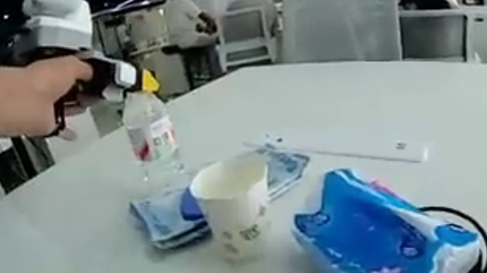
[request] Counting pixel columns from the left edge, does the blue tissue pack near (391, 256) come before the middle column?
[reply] no
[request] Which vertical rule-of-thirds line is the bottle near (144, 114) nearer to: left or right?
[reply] left
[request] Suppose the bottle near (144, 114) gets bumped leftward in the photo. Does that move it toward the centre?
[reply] no
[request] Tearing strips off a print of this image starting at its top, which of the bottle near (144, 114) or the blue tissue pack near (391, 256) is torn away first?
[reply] the bottle
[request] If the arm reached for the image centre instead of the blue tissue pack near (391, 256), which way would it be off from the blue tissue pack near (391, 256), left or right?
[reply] left
